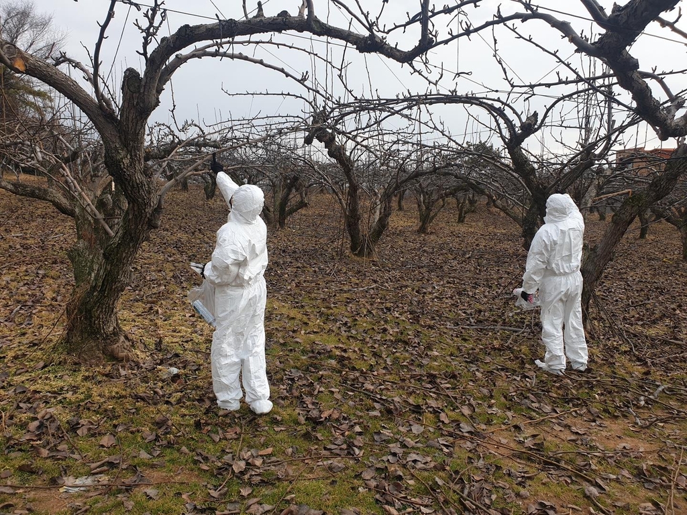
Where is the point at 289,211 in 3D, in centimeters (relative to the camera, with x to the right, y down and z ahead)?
(-177, -151, 1473)

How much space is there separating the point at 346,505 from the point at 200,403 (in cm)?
165

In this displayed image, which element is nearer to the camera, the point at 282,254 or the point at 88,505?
the point at 88,505

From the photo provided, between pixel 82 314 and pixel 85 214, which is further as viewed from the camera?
pixel 85 214

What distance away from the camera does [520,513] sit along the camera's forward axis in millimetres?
2811

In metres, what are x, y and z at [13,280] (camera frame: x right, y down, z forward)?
(-4.73, 0.33, 6.44)

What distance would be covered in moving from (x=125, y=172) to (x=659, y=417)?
511 centimetres

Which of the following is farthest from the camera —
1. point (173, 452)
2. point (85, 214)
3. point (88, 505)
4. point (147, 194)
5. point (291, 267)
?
point (291, 267)

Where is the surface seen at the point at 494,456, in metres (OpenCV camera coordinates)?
(1.15, 1.51, 3.41)

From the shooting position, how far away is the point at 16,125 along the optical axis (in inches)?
256

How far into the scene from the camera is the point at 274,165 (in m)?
7.29

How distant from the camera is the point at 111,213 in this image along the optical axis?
588 cm

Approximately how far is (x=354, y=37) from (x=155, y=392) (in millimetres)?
3277

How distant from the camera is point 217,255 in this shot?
347 cm

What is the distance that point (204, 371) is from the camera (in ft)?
14.4

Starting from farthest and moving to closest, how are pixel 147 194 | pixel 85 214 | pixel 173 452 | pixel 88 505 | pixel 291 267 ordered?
pixel 291 267 > pixel 85 214 > pixel 147 194 > pixel 173 452 > pixel 88 505

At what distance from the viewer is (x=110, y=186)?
6414 millimetres

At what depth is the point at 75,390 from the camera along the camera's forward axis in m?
3.79

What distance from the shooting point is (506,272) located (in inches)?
392

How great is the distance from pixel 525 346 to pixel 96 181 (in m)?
7.13

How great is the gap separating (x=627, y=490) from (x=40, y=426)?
4206mm

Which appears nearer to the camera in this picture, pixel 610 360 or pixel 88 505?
pixel 88 505

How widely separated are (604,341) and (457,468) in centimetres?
372
